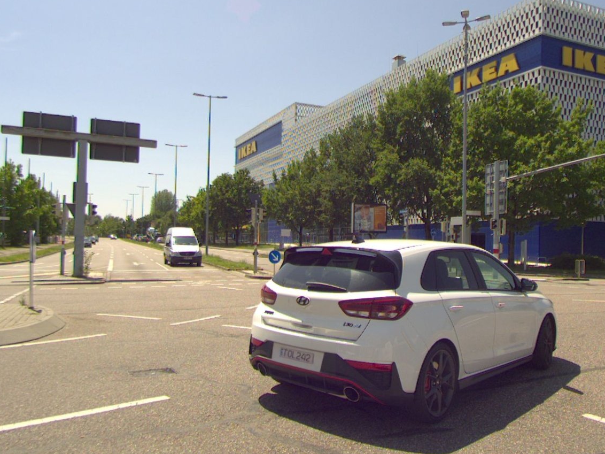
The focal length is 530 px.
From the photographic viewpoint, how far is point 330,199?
211 feet

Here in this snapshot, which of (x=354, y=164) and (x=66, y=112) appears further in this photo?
(x=354, y=164)

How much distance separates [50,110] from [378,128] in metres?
40.3

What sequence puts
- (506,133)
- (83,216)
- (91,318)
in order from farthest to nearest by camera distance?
(506,133), (83,216), (91,318)

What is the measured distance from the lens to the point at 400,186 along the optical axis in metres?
51.5

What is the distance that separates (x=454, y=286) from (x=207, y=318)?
18.2 feet

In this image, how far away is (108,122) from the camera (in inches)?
936

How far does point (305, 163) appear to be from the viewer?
78.2 metres

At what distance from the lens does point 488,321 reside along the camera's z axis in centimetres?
503

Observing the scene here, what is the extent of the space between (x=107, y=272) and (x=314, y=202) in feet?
169

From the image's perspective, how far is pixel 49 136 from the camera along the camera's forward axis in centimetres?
2292

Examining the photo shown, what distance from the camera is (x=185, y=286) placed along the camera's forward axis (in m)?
16.4

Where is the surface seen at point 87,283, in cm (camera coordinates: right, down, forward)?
(-722, 181, 1772)

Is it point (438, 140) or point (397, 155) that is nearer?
point (438, 140)

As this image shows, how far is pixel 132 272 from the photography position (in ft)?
76.8

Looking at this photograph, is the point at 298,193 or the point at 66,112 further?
the point at 298,193

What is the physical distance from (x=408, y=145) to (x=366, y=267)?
54994 mm

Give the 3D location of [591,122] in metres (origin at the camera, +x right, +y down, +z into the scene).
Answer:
(34.19, -11.88, 61.83)

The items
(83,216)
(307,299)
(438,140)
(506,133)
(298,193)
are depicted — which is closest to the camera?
(307,299)

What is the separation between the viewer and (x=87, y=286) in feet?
53.4

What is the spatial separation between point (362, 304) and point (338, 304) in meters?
0.25

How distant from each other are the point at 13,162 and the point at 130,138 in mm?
51276

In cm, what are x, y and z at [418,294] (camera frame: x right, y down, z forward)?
(93, 52, 420)
